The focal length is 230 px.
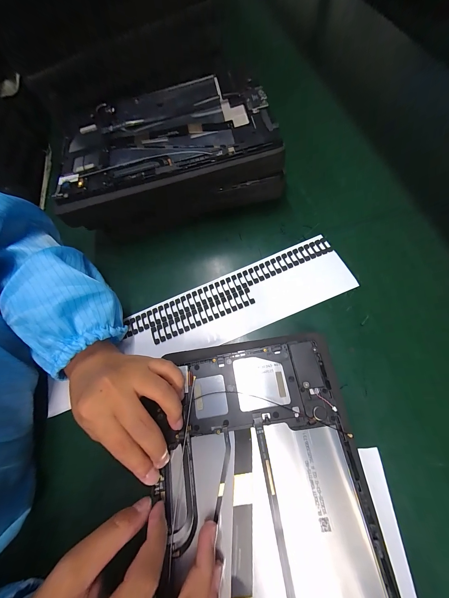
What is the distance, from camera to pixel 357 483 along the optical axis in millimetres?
156

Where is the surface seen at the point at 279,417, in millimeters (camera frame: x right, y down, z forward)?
(44, 95, 180)

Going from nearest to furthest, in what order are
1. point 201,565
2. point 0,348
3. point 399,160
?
point 201,565 → point 0,348 → point 399,160

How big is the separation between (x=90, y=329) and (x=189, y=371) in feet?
0.321

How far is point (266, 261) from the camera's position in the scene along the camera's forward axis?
258 mm

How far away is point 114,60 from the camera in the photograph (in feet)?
0.940

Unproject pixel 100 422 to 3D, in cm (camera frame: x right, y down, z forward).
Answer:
(-8.8, 8.8, 16.0)

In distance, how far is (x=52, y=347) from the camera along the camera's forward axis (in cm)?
19.4

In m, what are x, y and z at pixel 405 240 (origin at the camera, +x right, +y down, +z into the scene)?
(0.222, -0.072, 0.277)

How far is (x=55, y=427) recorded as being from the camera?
22.9 centimetres

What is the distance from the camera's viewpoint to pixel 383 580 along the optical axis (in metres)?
0.138

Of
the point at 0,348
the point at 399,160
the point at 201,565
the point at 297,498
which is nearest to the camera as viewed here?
the point at 201,565

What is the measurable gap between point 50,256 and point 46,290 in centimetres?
3.4

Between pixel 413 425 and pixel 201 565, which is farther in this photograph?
pixel 413 425

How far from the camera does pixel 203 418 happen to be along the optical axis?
188mm

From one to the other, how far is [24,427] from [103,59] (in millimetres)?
425

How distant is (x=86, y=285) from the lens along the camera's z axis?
0.209 m

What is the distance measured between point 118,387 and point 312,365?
0.156 meters

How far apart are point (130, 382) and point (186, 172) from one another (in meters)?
0.201

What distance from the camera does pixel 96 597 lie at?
0.127 metres

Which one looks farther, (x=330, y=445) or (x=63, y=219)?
(x=63, y=219)

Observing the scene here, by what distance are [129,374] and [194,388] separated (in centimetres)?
5.5
